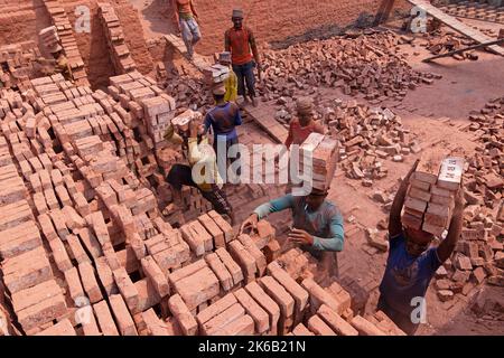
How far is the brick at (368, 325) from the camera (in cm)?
291.4
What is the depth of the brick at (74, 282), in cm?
324.2
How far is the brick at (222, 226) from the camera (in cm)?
371.9
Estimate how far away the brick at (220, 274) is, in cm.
325.4
